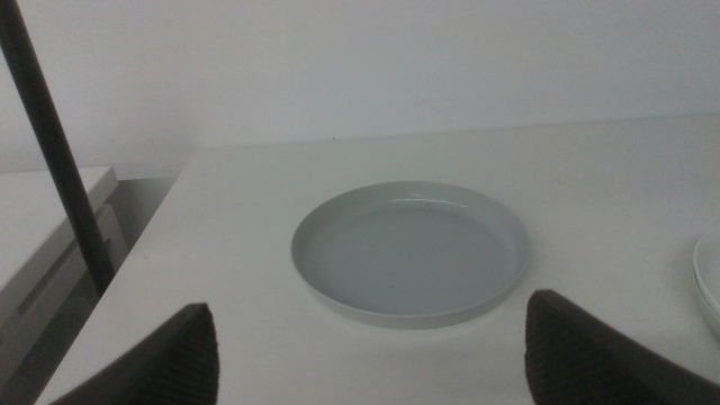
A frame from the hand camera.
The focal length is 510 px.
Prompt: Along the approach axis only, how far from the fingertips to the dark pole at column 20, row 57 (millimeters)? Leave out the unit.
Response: 283

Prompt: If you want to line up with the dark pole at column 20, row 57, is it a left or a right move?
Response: left

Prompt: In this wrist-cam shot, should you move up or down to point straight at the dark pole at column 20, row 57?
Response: up

